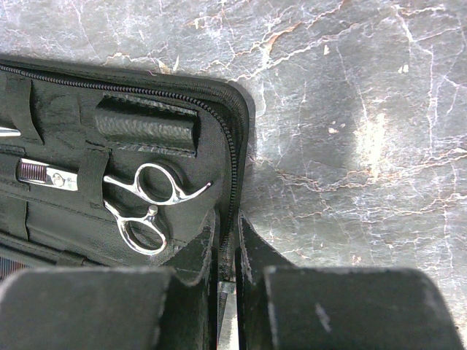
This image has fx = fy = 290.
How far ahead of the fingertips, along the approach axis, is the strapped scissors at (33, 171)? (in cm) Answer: 3.5 cm.
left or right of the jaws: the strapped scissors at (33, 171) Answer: Left.
